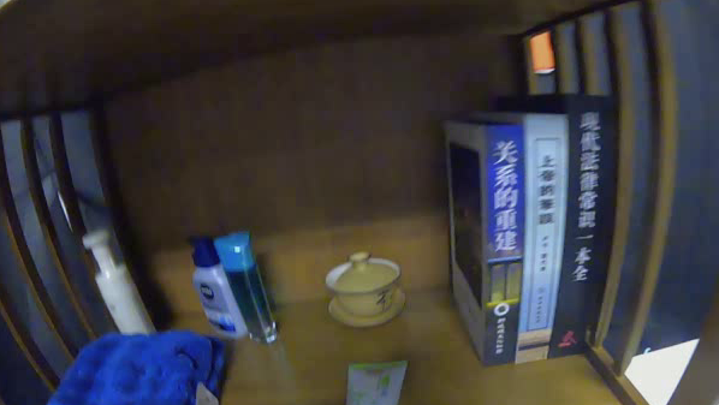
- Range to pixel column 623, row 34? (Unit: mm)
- Maybe 225 millimetres.
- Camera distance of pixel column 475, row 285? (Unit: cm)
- It's roughly 34.6 centimetres from the lens.
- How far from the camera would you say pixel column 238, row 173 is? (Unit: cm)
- Depth: 47.0 centimetres.
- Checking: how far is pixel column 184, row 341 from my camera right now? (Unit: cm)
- Depth: 32.1 centimetres.
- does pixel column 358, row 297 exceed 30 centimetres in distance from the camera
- yes
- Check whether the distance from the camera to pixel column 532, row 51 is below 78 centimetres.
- yes
